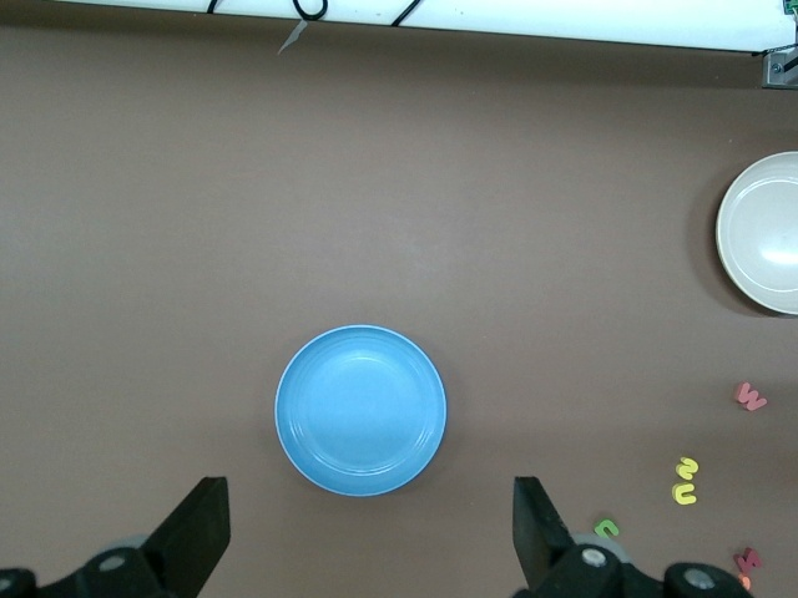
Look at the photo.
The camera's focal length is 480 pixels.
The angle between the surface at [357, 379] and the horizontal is 1°.
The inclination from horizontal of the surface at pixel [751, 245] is 2°.
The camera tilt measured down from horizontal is 88°.
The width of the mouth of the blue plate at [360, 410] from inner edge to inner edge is 7 inches.
